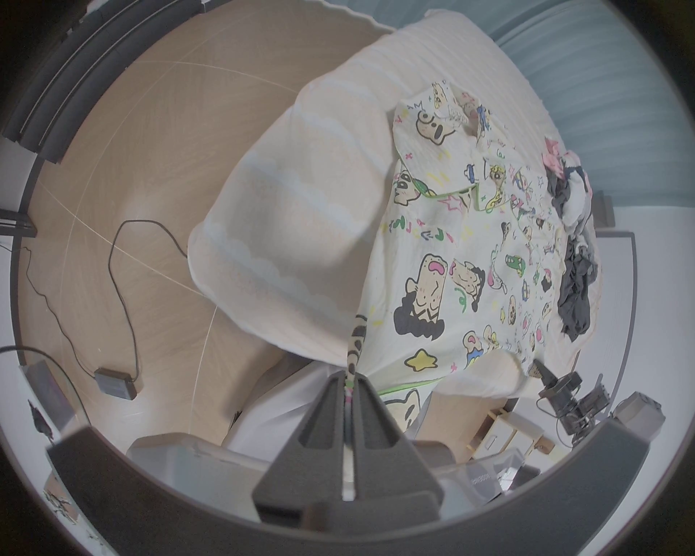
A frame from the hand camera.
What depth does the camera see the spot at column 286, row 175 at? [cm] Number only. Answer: 15.2
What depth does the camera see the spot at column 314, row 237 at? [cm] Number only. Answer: 15.9
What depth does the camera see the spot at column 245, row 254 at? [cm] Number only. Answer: 14.8
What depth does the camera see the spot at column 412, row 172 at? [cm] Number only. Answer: 15.7
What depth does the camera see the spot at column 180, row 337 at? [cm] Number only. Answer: 47.1
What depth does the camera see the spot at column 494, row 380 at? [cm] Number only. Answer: 29.4
